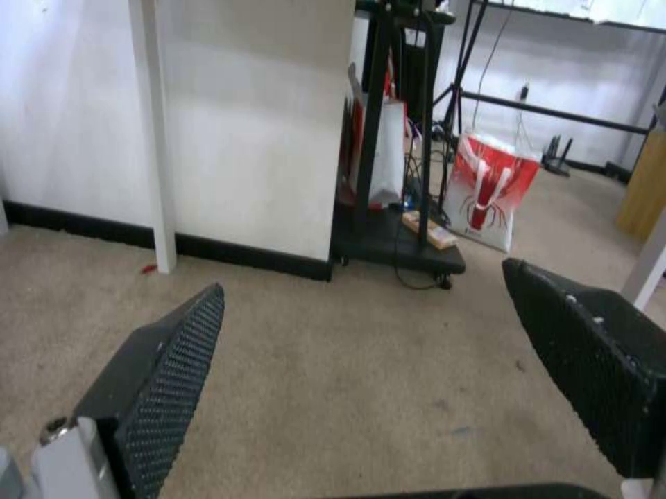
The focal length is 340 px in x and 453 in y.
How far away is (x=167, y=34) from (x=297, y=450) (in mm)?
709

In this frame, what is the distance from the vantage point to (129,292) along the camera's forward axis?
0.78m

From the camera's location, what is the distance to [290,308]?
831 millimetres

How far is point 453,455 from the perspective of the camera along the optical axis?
60.2 cm

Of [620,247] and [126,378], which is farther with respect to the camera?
[620,247]

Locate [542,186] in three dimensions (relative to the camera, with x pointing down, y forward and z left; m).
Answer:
(-0.342, 2.224, -1.363)

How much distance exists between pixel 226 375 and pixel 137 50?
51.5 centimetres

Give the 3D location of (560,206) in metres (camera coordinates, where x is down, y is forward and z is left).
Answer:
(-0.211, 1.936, -1.286)

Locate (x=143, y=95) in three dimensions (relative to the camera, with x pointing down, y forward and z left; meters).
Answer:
(-0.251, 0.694, 0.401)

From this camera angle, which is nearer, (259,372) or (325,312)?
(259,372)

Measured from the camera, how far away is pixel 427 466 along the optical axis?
577mm

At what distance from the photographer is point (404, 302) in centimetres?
93.3

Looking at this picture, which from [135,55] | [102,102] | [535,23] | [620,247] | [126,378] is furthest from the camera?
[535,23]

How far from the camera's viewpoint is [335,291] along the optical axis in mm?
917

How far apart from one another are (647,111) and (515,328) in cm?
277.2

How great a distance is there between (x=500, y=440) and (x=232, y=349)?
54.7 cm

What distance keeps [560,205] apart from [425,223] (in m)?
1.41

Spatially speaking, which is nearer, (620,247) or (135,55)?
(135,55)

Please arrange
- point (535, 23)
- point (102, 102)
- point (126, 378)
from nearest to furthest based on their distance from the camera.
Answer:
point (126, 378), point (102, 102), point (535, 23)

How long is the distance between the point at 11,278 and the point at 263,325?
0.58 meters

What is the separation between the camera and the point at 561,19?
2.47 meters

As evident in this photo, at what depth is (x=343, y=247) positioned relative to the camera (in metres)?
0.98

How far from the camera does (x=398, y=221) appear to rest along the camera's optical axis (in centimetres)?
114.0
